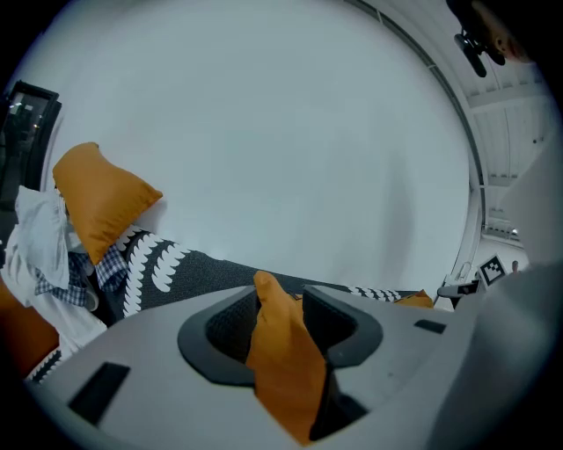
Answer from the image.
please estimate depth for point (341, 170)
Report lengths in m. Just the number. 0.326
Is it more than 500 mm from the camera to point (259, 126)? no
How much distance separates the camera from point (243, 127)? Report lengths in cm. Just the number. 26.6
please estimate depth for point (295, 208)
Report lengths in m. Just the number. 0.315
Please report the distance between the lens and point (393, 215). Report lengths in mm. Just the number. 385
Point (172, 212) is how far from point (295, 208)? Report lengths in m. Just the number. 0.292
